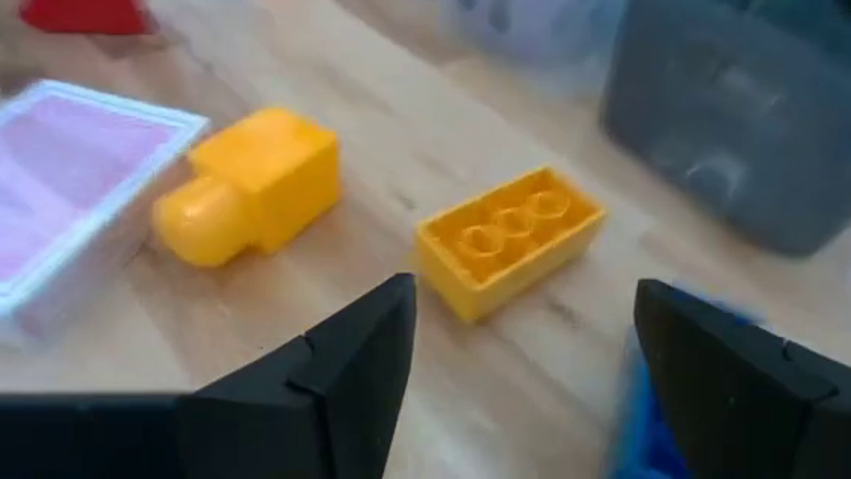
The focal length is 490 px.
Question: whats the distance gripper tips -> the yellow brick
Give it in mm. A rough figure will do.
Answer: 58

Question: whats the distance gripper tips -> the pink-backed card pack
Give it in mm. A rough figure will do.
Answer: 151

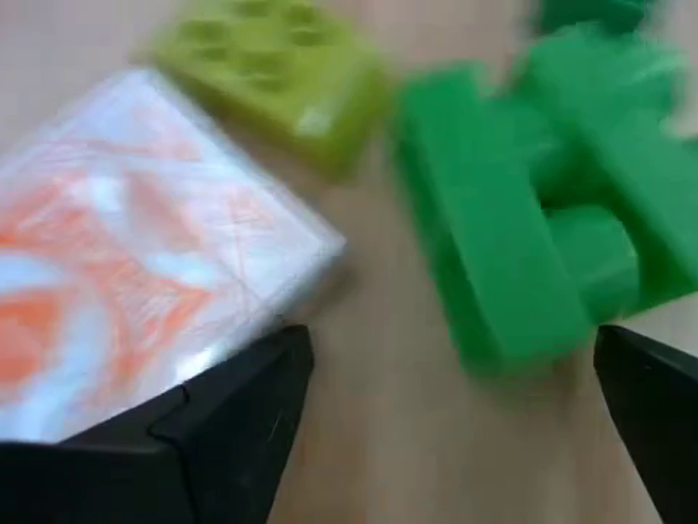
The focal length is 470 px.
Question: whats the distance gripper tips -> the bright green brick near (573, 248)
Give it in mm. A rough figure will do.
Answer: 37

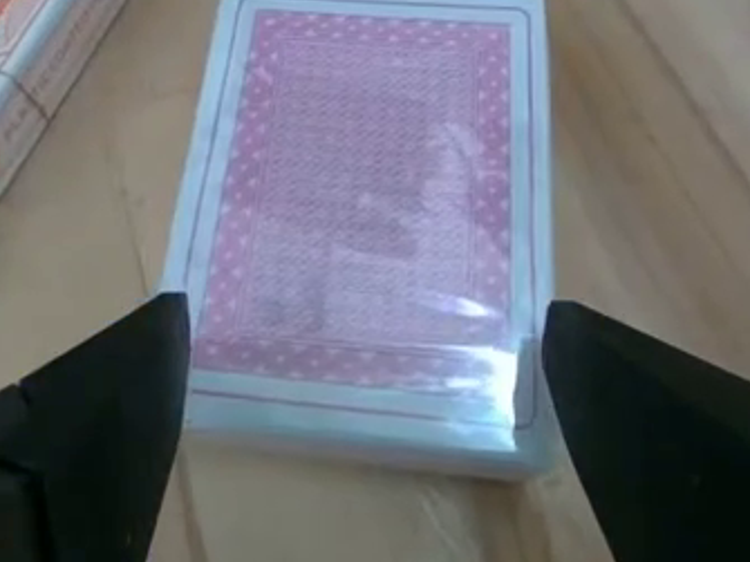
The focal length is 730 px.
Question: whats the distance gripper tips -> the pink-backed card deck
Give it in mm. A rough figure will do.
Answer: 19

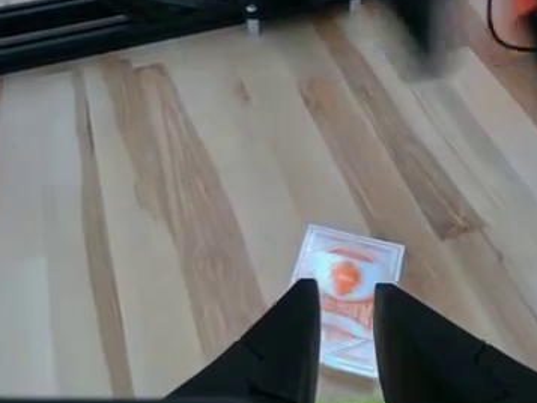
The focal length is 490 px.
Question: whats the distance gripper tips -> the card near (345, 293)
Give it in mm. A rough figure will do.
Answer: 197

